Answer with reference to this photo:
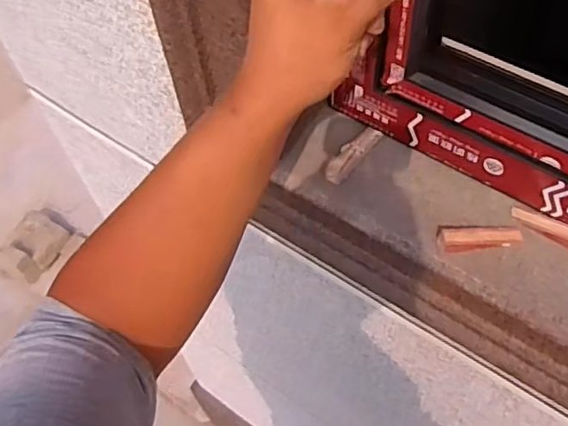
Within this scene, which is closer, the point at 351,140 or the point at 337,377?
the point at 351,140

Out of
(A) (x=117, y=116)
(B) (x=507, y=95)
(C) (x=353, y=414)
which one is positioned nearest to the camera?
(B) (x=507, y=95)

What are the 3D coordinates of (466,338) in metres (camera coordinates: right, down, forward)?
(0.210, 0.144, 0.672)

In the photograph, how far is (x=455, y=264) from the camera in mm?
611

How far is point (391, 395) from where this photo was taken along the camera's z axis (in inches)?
44.44

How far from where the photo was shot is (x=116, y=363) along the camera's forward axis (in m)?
0.406

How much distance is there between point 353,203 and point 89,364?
359 mm

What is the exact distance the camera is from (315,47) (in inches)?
14.61

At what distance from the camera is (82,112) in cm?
104.7

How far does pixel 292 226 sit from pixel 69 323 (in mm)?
380

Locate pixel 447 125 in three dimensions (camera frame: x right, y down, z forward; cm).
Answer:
(17.7, -9.4, 63.3)

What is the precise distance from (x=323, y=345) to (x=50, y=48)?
0.737 meters

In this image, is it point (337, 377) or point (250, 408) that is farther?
point (250, 408)

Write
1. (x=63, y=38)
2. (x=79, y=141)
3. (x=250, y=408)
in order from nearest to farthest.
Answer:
(x=63, y=38)
(x=79, y=141)
(x=250, y=408)

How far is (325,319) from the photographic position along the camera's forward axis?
1.052 meters

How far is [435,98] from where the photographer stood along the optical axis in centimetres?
61.6

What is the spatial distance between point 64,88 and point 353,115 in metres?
0.568

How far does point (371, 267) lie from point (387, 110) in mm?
189

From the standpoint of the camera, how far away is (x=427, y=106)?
0.627 meters

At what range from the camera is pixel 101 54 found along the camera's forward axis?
32.66 inches

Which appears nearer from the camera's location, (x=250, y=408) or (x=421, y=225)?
(x=421, y=225)

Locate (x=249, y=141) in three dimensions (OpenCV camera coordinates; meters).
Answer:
(-0.023, -0.048, 0.401)

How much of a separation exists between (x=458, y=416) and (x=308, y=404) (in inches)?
28.99
